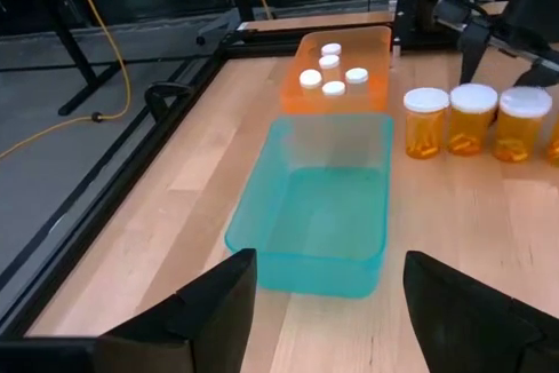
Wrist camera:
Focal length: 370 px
1. The teal bin at (310, 219): nearer than 13 cm to the end effector's fingertips? Yes or no?
no
